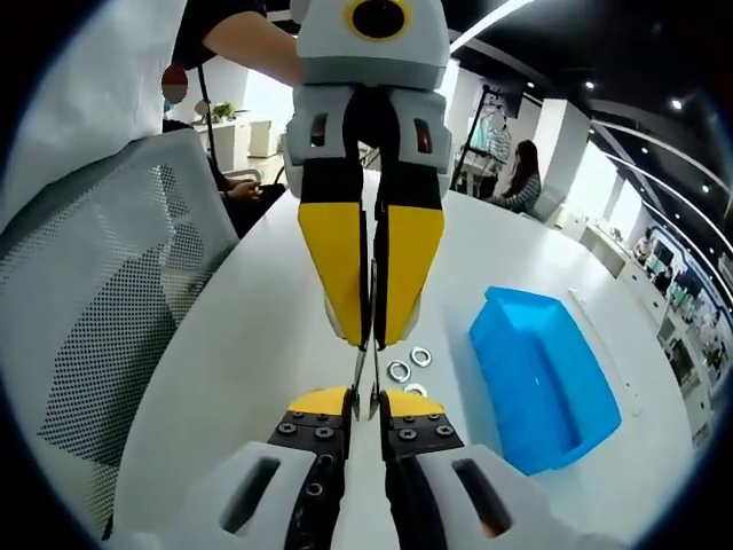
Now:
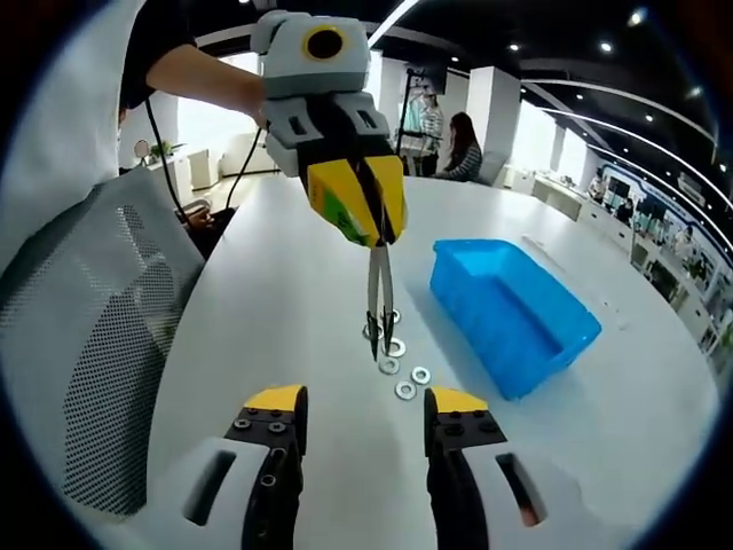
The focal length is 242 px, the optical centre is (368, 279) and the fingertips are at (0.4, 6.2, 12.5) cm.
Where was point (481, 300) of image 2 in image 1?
[517, 360]
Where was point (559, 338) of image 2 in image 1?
[579, 421]
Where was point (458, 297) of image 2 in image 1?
[496, 353]
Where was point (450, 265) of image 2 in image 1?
[497, 317]
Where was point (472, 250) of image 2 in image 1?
[522, 303]
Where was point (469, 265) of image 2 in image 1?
[514, 317]
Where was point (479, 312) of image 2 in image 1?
[512, 374]
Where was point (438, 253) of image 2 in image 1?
[487, 300]
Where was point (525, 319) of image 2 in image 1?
[553, 390]
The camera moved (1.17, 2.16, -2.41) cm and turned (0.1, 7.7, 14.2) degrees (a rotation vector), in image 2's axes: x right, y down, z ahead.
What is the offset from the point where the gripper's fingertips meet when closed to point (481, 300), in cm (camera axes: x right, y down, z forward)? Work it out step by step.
Same point in image 1: (517, 360)
Lens distortion: too large to triangulate
Estimated depth ≈ 17.8 cm
Right of the camera ≈ 9.1 cm
Down from the camera ≈ 1.7 cm
Offset = (right, down, depth) - fingertips = (9.1, 1.7, 17.8) - (0.4, 6.2, 12.5) = (8.7, -4.5, 5.3) cm
Would the fingertips close on that exact spot? no
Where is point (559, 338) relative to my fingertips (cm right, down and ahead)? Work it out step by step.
Same point in image 1: (579, 421)
Lens distortion: too large to triangulate
Estimated depth ≈ 19.1 cm
Right of the camera ≈ 20.2 cm
Down from the camera ≈ 6.2 cm
Offset = (right, down, depth) - fingertips = (20.2, 6.2, 19.1) - (0.4, 6.2, 12.5) = (19.8, 0.0, 6.6) cm
Would the fingertips close on that exact spot? no
